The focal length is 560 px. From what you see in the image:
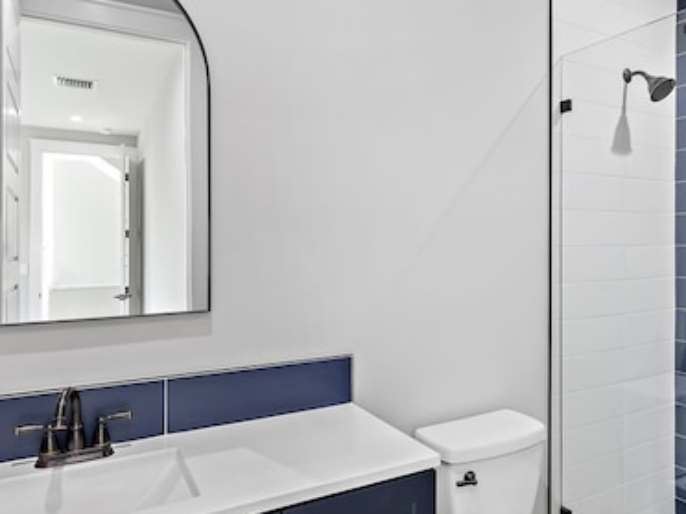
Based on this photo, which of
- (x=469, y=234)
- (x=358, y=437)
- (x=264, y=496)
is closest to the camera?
(x=264, y=496)

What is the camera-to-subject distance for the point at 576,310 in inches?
84.8

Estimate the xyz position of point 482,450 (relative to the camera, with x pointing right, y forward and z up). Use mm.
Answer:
(429, 1705, -591)

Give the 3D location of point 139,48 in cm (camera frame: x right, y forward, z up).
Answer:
(-52, 147, 53)

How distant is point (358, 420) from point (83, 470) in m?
0.68

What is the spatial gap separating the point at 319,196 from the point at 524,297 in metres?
0.93

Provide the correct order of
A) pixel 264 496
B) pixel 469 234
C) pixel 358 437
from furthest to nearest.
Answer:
pixel 469 234 > pixel 358 437 > pixel 264 496

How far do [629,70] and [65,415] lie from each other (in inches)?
87.3

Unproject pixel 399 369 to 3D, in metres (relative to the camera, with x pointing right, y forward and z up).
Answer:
(0.19, 1.83, -0.37)

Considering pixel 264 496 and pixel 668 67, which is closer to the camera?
pixel 264 496

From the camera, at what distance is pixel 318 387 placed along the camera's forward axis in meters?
1.67

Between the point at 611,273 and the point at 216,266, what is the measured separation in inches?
60.8

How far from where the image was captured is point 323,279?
169cm

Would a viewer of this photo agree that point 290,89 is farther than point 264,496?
Yes

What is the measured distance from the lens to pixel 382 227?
5.86 ft

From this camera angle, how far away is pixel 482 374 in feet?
6.56

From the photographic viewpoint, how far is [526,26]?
2.08 meters

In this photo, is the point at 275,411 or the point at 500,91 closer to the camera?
the point at 275,411

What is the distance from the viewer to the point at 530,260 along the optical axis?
2113mm

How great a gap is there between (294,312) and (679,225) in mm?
1583

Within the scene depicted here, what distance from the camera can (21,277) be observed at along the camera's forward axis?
1.36 m

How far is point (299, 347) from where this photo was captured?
1663 millimetres

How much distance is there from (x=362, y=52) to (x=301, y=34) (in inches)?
8.1
